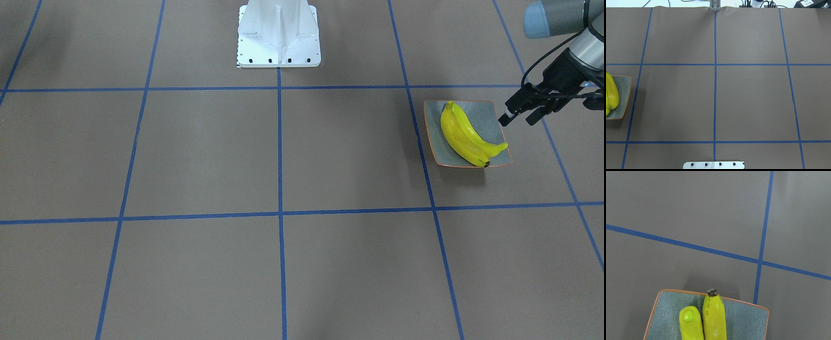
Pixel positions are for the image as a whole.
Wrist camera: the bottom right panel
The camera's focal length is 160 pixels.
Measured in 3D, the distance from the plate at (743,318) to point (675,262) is 17.7cm.
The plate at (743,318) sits 31.1cm from the camera.
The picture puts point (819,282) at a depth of 43.3cm.
